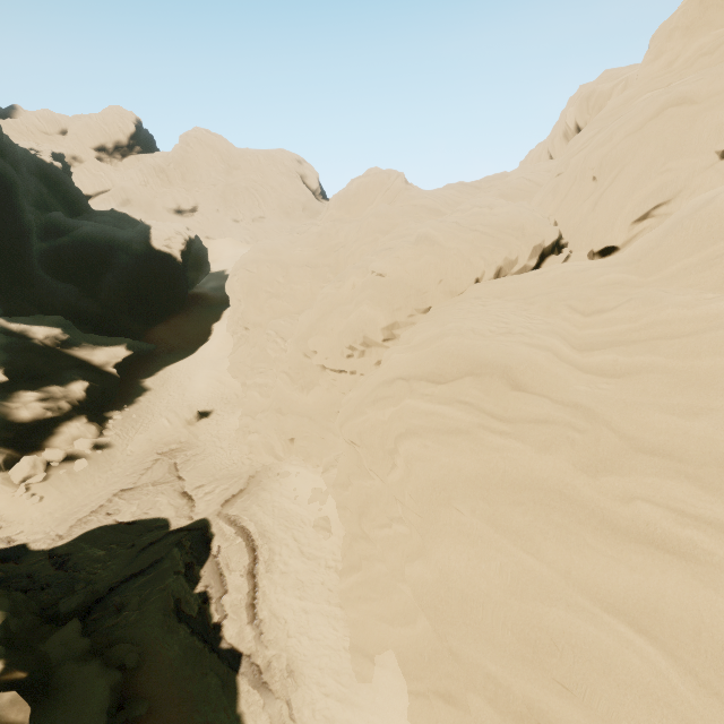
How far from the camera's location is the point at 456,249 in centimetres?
1530

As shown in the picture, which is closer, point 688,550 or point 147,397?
point 688,550

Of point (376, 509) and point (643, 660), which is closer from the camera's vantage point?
point (643, 660)

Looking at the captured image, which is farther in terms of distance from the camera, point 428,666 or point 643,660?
point 428,666

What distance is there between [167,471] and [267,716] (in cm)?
1470

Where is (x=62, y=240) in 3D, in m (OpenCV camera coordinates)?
(-35.26, -14.33, 42.66)

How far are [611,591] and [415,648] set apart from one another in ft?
19.7

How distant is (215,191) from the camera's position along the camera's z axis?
261 ft

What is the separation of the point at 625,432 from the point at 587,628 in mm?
3956

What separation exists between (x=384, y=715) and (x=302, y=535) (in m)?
7.70

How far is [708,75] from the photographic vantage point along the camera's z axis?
14.4 m

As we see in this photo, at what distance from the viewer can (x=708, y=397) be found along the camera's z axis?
766 cm

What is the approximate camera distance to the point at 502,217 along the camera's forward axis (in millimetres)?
16344

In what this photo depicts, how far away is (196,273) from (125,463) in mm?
33949

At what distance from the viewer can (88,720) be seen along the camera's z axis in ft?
33.9

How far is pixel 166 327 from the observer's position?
4331 cm

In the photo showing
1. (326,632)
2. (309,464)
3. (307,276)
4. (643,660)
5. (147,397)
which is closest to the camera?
(643,660)

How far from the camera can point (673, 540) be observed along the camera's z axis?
6809mm

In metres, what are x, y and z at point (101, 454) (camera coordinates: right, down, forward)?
(-16.99, 6.01, 23.59)

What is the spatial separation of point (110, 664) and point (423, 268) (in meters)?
18.6

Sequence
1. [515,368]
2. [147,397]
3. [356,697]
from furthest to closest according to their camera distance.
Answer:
[147,397], [356,697], [515,368]

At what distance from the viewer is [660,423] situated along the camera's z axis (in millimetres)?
7734

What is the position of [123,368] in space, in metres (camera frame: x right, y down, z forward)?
(-22.49, 0.59, 34.19)
